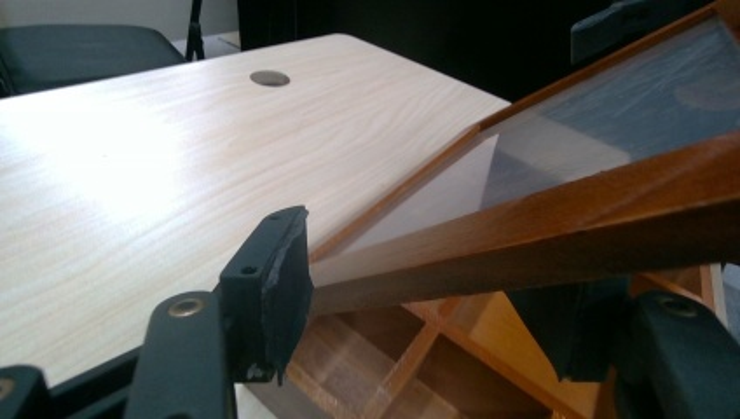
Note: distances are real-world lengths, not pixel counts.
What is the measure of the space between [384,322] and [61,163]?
0.28m

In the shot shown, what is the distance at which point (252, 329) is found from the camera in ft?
0.24

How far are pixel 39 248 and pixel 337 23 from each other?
1.24 metres

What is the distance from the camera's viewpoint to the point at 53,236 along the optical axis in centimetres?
24.4

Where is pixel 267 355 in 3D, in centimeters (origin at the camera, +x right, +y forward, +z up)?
(-2.0, 7.4, -2.9)

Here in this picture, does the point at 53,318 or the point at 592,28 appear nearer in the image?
the point at 53,318

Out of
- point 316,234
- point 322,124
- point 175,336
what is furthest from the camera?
point 322,124

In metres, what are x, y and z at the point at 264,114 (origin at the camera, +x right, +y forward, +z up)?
(-0.115, 0.413, 0.104)

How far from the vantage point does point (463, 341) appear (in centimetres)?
18.0

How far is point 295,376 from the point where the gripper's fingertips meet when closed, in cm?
8.0

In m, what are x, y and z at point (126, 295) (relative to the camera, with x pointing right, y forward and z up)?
(-0.145, 0.223, -0.051)

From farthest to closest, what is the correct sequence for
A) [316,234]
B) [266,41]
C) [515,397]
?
[266,41], [316,234], [515,397]

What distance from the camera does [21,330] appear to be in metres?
0.20

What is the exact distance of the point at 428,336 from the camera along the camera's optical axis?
179 millimetres

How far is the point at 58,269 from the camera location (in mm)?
228

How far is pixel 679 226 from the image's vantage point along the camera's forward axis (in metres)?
0.05

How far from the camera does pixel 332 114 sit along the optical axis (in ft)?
1.44

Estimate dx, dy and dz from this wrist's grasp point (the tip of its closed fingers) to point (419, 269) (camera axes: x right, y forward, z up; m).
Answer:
(0.001, -0.029, -0.006)

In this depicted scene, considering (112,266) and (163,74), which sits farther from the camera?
(163,74)

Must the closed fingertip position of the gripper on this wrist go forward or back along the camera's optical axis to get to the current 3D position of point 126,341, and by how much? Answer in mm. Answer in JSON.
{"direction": "forward", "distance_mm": 90}

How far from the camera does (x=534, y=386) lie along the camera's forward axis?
167 millimetres

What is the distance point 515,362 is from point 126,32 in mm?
1301

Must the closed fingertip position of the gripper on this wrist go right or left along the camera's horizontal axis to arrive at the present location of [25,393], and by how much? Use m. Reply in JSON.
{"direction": "left", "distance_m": 0.056}

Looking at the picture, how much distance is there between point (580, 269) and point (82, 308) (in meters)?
0.25

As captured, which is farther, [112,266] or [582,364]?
[112,266]

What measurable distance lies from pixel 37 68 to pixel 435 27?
3.182ft

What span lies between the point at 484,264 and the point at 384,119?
0.40 m
